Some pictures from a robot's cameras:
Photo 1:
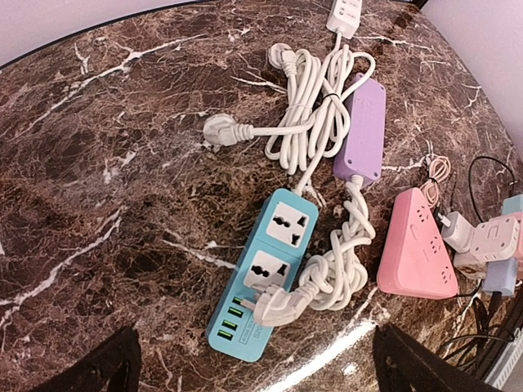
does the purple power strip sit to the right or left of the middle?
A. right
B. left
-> A. right
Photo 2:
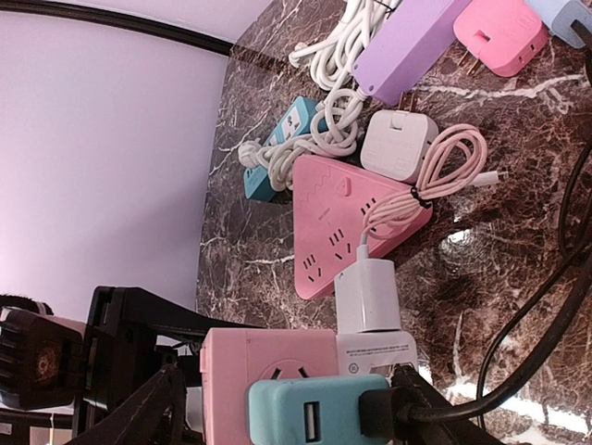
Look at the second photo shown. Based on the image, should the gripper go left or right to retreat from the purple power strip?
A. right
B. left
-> B. left
